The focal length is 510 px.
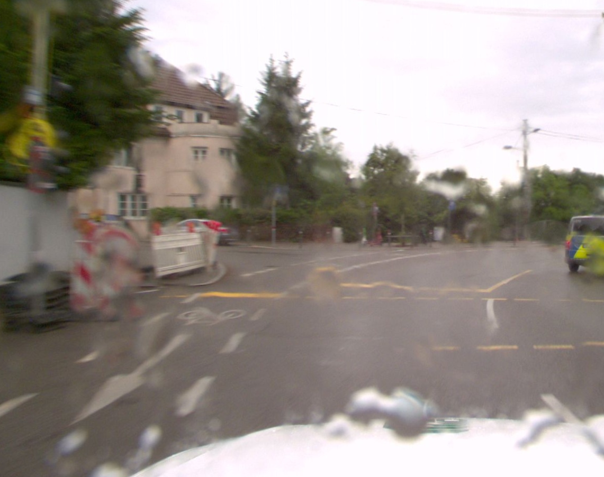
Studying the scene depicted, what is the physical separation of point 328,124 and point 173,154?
25095mm

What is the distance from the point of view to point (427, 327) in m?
7.42

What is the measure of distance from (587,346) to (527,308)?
290 centimetres

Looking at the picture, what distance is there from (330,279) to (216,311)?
185 inches

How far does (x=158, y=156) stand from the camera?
36376mm

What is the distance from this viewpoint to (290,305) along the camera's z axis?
31.6 ft

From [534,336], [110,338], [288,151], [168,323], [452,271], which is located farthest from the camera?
[288,151]

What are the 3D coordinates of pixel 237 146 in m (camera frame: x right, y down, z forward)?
(-3.70, -5.79, 34.32)

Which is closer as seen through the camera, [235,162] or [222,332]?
[222,332]

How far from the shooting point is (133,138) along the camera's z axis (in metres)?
14.9

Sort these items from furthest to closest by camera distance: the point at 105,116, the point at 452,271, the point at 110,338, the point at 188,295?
the point at 452,271 → the point at 105,116 → the point at 188,295 → the point at 110,338

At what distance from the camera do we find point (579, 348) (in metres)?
5.87

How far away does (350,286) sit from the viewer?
12255 mm

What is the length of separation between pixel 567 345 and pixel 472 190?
33934mm

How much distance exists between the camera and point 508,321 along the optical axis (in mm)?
7744

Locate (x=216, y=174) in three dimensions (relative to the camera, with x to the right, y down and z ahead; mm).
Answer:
(-5159, -4180, 35527)

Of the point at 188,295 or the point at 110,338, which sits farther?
the point at 188,295

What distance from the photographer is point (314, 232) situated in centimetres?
3398

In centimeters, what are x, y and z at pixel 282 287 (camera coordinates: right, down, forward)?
(-30, 110, 1201)

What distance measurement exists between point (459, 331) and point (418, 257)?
551 inches

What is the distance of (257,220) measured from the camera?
3346 cm

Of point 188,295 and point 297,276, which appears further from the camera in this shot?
point 297,276

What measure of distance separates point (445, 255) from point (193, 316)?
1556 cm
